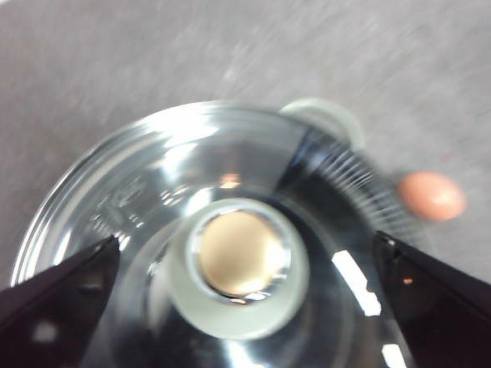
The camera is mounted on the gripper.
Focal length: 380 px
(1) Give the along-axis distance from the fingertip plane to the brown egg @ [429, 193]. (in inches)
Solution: Still 9 in.
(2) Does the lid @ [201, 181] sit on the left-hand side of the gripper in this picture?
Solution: yes
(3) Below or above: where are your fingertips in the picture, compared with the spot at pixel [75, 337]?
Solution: In the picture, the fingertips are above the spot at pixel [75, 337].
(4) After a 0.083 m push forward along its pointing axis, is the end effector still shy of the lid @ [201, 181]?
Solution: yes
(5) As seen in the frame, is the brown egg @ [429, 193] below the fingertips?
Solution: No.
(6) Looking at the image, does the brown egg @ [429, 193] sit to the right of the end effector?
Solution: yes
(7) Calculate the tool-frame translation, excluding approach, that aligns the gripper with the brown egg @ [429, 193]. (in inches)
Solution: You'd move 7 in right and 3 in down.
